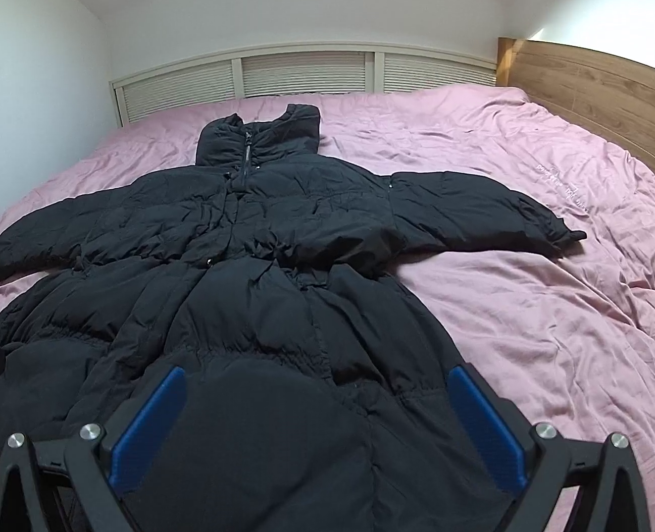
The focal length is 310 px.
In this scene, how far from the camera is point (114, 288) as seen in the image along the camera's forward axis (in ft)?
0.843

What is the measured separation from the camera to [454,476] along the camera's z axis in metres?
0.152

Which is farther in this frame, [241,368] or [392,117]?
[392,117]

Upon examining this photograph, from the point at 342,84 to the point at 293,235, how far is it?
1.458 m

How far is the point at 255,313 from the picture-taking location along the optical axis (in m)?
0.238

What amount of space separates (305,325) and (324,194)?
0.954 feet

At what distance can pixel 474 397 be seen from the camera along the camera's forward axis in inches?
3.27

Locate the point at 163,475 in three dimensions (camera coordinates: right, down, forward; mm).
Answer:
(-86, 110, 119)

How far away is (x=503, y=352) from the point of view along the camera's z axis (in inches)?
10.93

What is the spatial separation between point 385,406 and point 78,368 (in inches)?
9.46

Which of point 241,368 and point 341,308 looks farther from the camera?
point 341,308

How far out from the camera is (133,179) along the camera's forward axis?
24.78 inches

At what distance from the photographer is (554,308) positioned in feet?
1.045

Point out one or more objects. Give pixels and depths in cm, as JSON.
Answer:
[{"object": "coat", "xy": [242, 297], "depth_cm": 25.1}, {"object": "duvet", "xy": [550, 337], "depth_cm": 28.3}]

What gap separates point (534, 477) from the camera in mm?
46

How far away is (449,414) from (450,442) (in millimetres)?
29

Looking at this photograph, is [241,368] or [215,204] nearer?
[241,368]

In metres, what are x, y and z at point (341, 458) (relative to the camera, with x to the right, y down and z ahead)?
(0.009, 0.114, 0.158)
